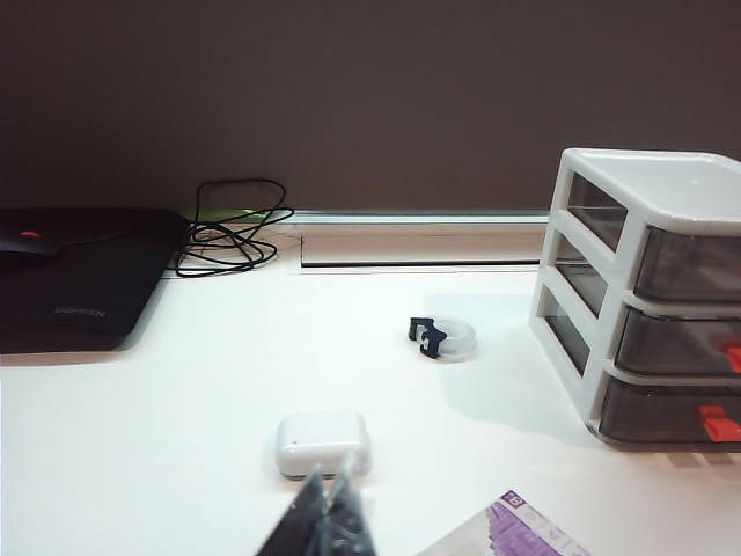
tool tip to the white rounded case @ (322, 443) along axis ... 154 mm
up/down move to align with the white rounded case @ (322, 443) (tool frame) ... down by 150 mm
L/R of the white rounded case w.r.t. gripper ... left
